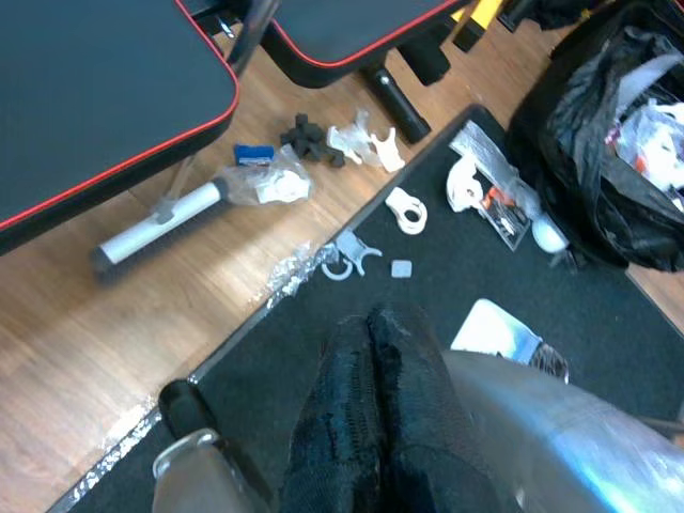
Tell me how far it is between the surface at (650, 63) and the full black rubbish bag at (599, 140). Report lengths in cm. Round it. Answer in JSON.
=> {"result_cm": 19}
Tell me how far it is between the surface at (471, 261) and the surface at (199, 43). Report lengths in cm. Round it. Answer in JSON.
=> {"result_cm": 69}
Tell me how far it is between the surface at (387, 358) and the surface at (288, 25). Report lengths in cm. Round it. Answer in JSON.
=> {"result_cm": 35}
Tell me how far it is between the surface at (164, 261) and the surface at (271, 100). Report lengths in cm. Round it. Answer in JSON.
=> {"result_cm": 36}
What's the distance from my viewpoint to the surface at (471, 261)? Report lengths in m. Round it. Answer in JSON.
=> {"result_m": 0.89}
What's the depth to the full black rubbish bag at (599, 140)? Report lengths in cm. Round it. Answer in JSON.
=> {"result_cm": 77}
